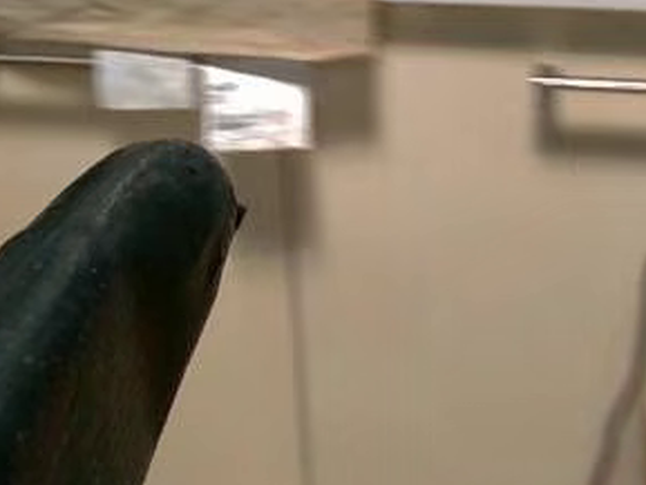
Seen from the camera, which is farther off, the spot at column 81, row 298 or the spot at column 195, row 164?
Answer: the spot at column 195, row 164
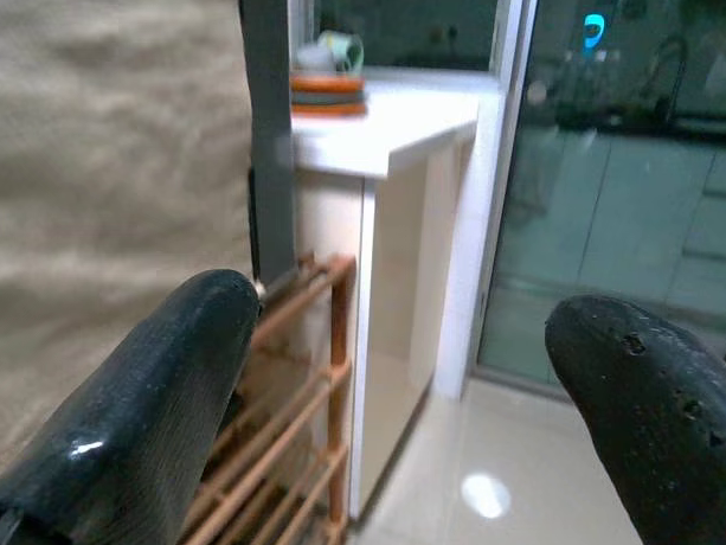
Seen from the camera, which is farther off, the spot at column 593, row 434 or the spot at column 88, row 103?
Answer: the spot at column 88, row 103
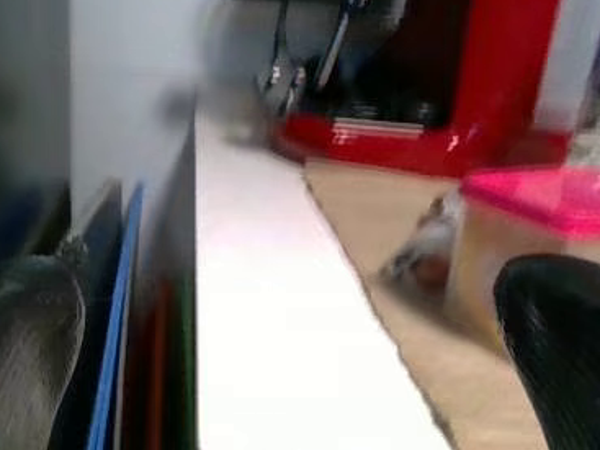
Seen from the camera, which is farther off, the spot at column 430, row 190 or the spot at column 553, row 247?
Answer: the spot at column 430, row 190
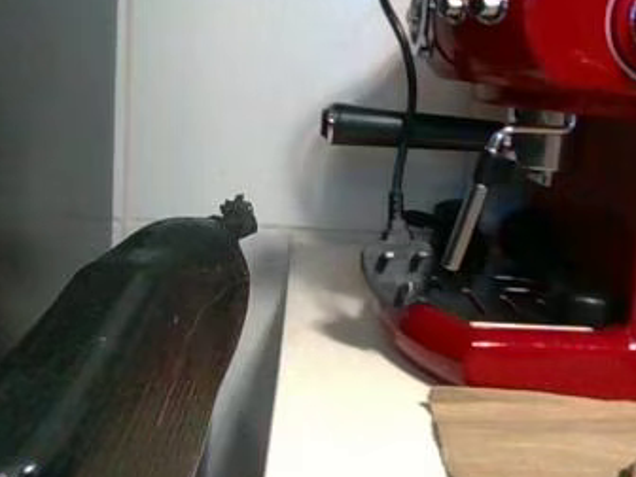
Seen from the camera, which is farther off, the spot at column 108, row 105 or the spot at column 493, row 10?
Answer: the spot at column 108, row 105
